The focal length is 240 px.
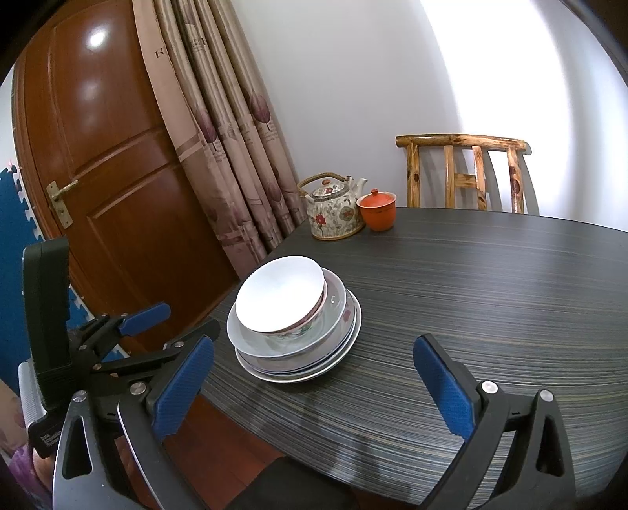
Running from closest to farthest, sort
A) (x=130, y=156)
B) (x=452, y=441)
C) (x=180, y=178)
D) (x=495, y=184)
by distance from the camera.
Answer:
(x=452, y=441) < (x=495, y=184) < (x=130, y=156) < (x=180, y=178)

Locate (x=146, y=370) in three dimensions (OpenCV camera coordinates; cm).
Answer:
(-9.1, 5.7, 10.1)

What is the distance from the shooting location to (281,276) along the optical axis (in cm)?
29.7

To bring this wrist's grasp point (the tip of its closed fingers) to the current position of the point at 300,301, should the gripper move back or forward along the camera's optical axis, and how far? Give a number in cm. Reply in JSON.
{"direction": "forward", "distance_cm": 12.5}

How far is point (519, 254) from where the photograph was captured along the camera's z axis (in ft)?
1.047

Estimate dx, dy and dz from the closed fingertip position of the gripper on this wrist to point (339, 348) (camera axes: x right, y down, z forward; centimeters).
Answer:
(2.9, 5.5, 12.9)

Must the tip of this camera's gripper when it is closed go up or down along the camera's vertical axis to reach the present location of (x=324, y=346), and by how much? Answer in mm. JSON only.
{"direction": "down", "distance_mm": 48}

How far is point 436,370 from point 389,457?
16.6 centimetres

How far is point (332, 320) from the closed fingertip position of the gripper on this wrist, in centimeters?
11.8

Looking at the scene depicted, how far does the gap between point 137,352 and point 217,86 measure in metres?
1.058

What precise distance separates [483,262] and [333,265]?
28.1cm

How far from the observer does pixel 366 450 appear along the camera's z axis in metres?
0.183

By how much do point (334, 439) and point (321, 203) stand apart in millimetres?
442

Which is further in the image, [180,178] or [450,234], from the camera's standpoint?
[180,178]

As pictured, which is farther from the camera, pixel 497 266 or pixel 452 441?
pixel 497 266

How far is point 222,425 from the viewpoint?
2.491 ft

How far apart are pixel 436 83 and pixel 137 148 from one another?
101.9cm

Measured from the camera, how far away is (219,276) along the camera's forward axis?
3.332ft

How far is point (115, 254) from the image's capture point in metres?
0.648

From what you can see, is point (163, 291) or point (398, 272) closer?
point (398, 272)

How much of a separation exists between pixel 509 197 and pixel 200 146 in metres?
1.020

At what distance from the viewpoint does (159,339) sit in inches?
32.05

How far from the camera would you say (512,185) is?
0.447m

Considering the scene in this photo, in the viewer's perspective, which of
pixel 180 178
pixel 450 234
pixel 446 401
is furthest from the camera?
pixel 180 178

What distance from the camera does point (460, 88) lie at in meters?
0.434

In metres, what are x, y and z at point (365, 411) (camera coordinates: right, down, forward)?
(0.056, 0.156, 0.221)

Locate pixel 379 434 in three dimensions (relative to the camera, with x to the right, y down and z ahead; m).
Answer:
(0.067, 0.170, 0.194)
